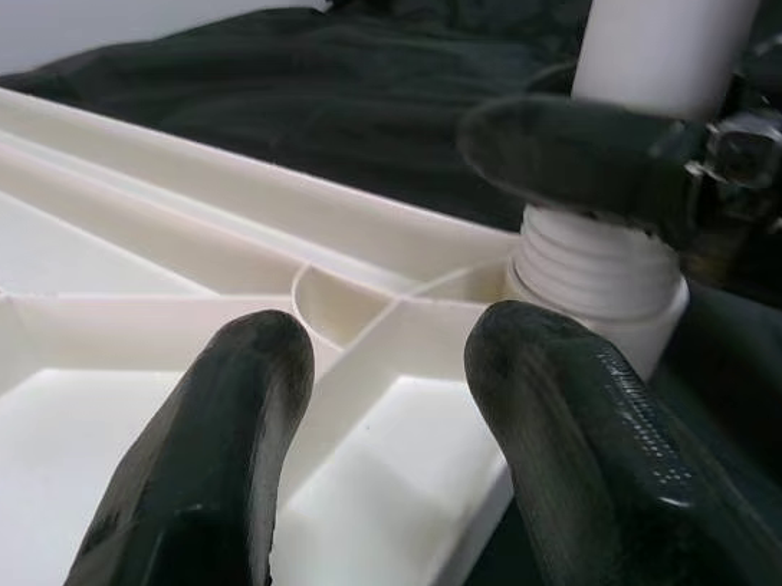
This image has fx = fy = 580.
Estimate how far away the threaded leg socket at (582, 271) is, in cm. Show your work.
Physical size ≈ 4.9 cm
Opposite edges: (520, 238), (677, 322)
Size in pixels = √((677 − 520)² + (322 − 238)²) = 178 px
Distance = focal length × physical size / size in pixels = 580 × 4.9 / 178 = 16.0 cm
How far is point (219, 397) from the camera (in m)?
0.068
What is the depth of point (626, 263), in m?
0.145
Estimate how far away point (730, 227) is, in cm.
11.7
